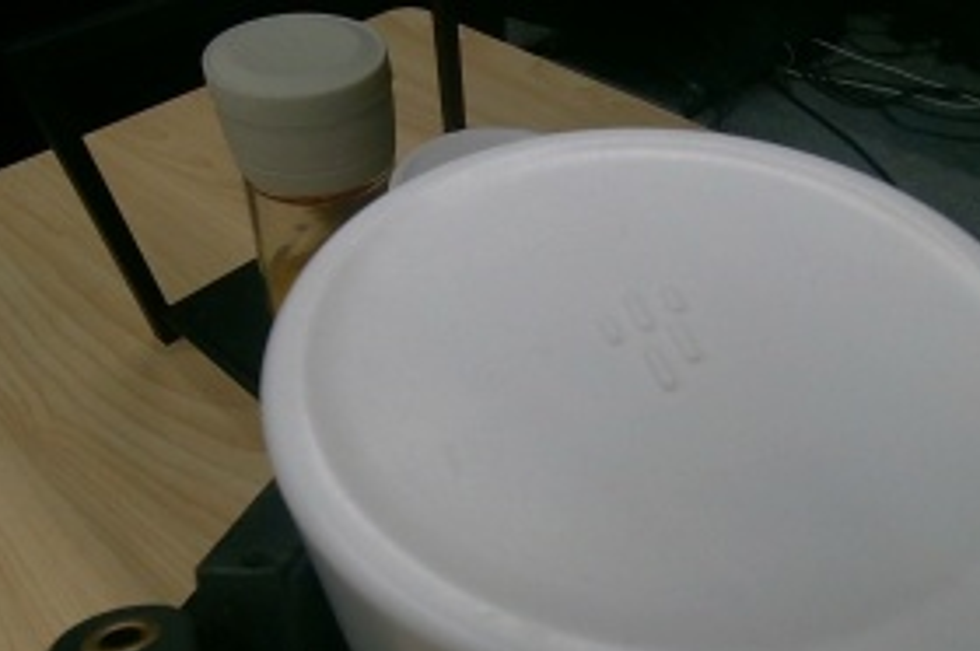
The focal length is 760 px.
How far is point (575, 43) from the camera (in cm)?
186.8
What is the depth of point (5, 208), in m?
0.432
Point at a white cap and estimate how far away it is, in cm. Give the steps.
Position in the image: (295, 68)
Edge pixels: (218, 112), (389, 97)
Span in pixels = sqrt((389 - 218)^2 + (112 - 97)^2) = 172 px
Real span: about 5.2 cm
Distance from the camera = focal length * real span / span in pixels = 760 * 5.2 / 172 = 23.0 cm
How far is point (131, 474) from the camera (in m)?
0.317
